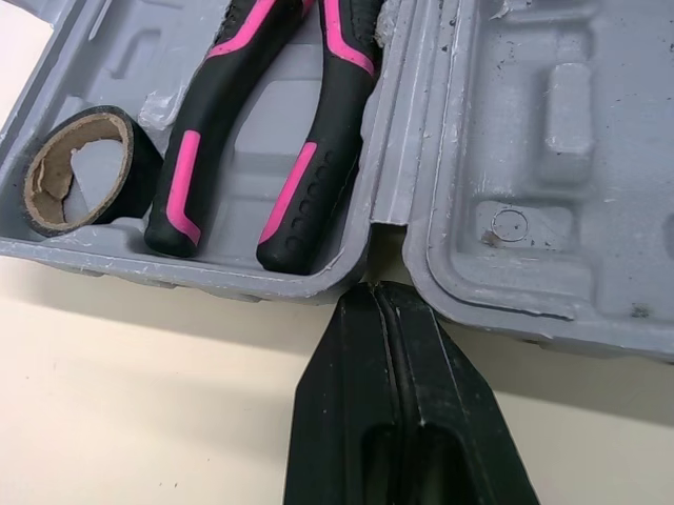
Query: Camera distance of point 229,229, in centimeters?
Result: 10.9 centimeters
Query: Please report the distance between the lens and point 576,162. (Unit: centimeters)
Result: 9.0 centimeters
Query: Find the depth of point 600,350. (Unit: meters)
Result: 0.073 meters
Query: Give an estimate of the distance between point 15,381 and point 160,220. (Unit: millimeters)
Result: 66 millimeters
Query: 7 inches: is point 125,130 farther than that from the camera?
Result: No
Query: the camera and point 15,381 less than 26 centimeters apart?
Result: Yes
